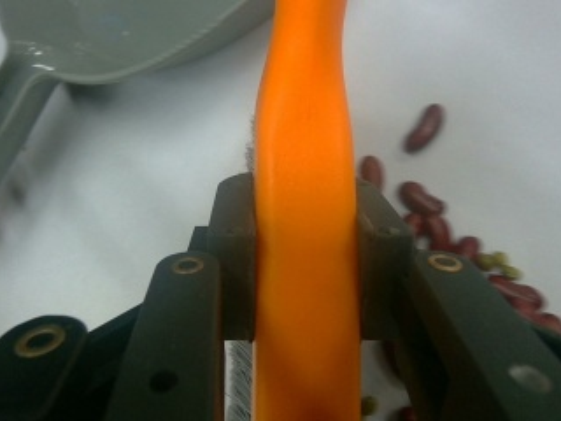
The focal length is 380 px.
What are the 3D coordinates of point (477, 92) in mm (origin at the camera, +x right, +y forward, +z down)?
(64, 127, -39)

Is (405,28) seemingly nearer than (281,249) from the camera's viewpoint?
No

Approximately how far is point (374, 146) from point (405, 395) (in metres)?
0.082

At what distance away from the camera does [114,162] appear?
0.179 metres

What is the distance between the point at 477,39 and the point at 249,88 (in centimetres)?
8.4

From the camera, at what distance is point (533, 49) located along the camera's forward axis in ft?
0.403

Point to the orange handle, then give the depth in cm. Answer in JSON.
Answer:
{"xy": [304, 132], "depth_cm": 7.2}

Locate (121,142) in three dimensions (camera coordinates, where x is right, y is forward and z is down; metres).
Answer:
(-0.076, 0.179, -0.032)

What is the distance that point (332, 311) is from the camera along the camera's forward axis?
0.068 metres

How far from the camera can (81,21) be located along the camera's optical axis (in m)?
0.194

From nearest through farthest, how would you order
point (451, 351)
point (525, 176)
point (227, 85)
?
point (451, 351), point (525, 176), point (227, 85)

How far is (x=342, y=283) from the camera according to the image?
0.069 meters

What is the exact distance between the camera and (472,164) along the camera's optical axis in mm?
124

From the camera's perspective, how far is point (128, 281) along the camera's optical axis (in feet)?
0.544

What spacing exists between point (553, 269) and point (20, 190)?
9.40 inches

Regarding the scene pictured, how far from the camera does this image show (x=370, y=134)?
13.7cm

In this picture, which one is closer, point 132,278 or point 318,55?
point 318,55

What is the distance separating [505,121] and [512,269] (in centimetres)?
4.6
